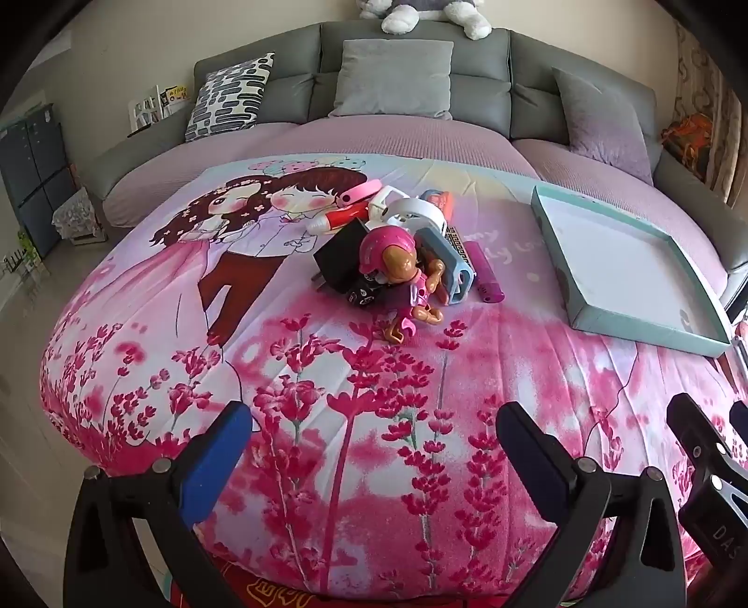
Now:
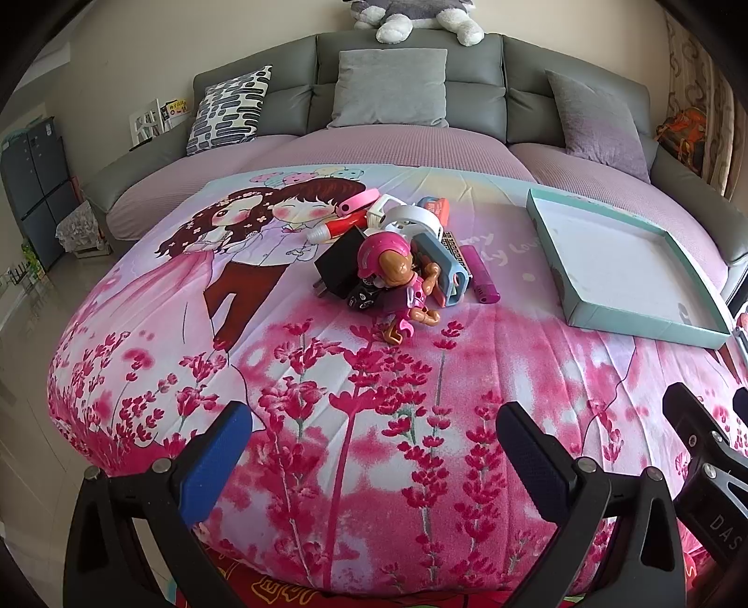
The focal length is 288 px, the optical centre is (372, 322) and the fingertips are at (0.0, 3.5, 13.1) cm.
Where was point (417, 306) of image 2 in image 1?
[420, 304]
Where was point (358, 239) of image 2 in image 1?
[360, 232]
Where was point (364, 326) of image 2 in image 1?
[364, 323]
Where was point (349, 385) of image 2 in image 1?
[348, 385]
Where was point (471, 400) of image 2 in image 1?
[474, 404]
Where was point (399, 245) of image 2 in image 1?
[404, 240]
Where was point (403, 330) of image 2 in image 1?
[405, 329]
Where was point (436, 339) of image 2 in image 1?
[438, 339]
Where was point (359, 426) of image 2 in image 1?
[358, 429]
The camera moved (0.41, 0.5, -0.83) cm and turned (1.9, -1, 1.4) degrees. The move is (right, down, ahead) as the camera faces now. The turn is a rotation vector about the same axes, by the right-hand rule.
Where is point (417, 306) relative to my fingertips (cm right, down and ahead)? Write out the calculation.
In image 1: (420, 304)
Lens distortion: small
With the camera's turn undone = (420, 304) rotated by (-1.9, 1, -1.4) degrees = (425, 312)
Disparity in x = 425 - 417 = 8 px, too small to triangulate
Depth: about 20.4 cm
Right of the camera = (x - centre x) * depth / focal length = (417 - 372) * 20.4 / 288 = 3.2 cm
Down from the camera = (y - centre y) * depth / focal length = (306 - 322) * 20.4 / 288 = -1.1 cm
From the fingertips = (right, down, depth) - fingertips = (3.2, -1.1, 20.4) - (0.0, 3.5, 13.1) = (3.2, -4.6, 7.3) cm
Would closing now pinch that exact spot? no
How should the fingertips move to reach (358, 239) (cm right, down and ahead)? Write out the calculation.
In image 1: (360, 232)
Lens distortion: small
With the camera's turn undone = (360, 232) rotated by (-1.9, 1, -1.4) degrees = (363, 243)
Disparity in x = 363 - 358 = 5 px, too small to triangulate
Depth: about 23.3 cm
Right of the camera: about -1.2 cm
Down from the camera: about -6.9 cm
From the fingertips = (right, down, depth) - fingertips = (-1.2, -6.9, 23.3) - (0.0, 3.5, 13.1) = (-1.2, -10.4, 10.2) cm
Would closing now pinch that exact spot? no
